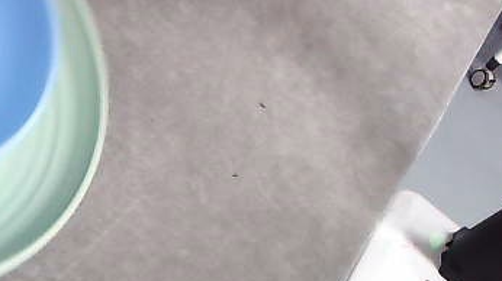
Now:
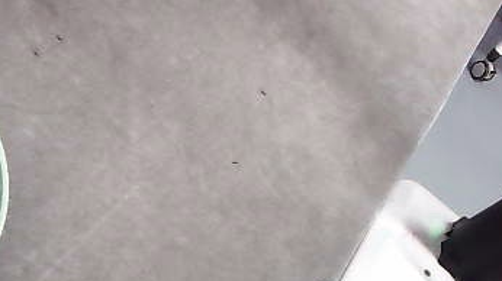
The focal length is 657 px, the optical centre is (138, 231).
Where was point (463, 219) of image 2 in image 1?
[463, 229]
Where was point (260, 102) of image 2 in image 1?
[259, 114]
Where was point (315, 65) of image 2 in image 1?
[314, 78]
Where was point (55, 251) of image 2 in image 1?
[57, 265]
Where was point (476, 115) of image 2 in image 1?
[476, 123]
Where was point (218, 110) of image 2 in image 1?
[218, 123]
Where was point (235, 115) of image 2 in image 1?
[235, 128]
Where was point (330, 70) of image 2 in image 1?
[328, 82]
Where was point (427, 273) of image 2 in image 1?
out of view
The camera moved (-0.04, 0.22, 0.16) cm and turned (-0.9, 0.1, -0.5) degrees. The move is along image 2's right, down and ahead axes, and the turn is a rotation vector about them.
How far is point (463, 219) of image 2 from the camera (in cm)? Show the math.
In image 1: (463, 229)
Lens distortion: small
With the camera's turn undone = (463, 229) rotated by (0.9, -0.1, 0.5) degrees = (462, 222)
Shift in y = 222 - 219 = 3 px, too small to triangulate
Depth ≈ 51.4 cm
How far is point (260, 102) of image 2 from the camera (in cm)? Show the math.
In image 1: (259, 114)
Lens distortion: small
With the camera's turn undone = (259, 114) rotated by (0.9, -0.1, 0.5) degrees = (259, 104)
Shift in y = 104 - 102 = 2 px, too small to triangulate
Depth ≈ 50.7 cm
